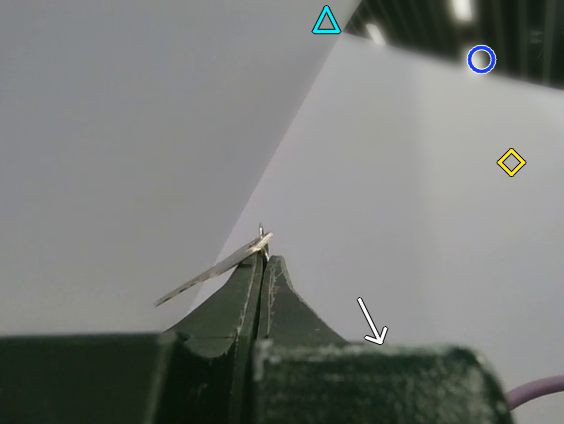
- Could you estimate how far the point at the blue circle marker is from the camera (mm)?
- I'd say 2659 mm.
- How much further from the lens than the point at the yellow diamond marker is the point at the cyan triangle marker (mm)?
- Something like 233 mm.
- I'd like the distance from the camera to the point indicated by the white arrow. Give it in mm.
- Estimated at 787 mm.
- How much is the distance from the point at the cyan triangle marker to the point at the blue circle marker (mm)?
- 2172 mm
